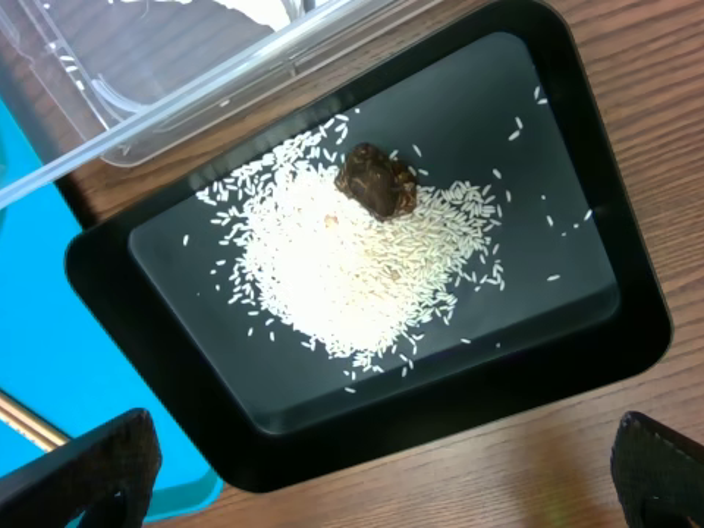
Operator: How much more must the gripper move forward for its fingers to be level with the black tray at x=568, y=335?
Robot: 162 mm or so.
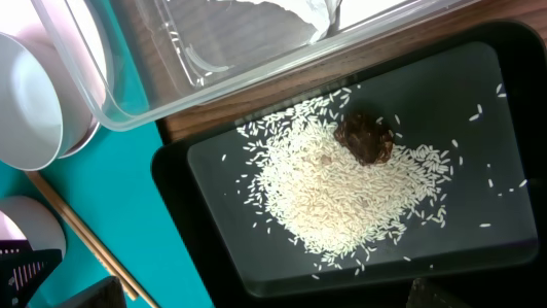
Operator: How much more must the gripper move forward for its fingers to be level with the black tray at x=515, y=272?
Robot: 124 mm or so.
